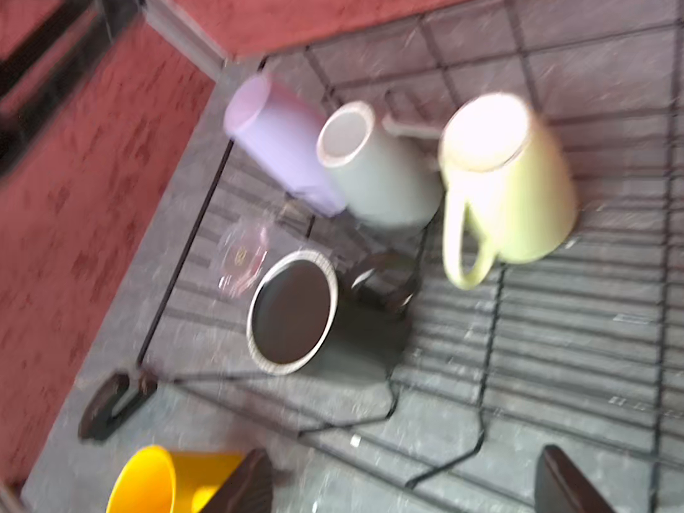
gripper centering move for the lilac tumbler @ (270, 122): 11.2 cm left; 1.0 cm up
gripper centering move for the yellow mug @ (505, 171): 6.2 cm right; 1.1 cm up
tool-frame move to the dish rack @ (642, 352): 16.6 cm right; 10.5 cm down; 16.2 cm forward
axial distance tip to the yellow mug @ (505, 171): 17.3 cm
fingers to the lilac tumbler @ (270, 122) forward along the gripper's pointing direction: 29.7 cm
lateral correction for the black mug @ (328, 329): Left
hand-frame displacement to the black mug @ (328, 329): 4.6 cm left; 8.0 cm down; 15.2 cm forward
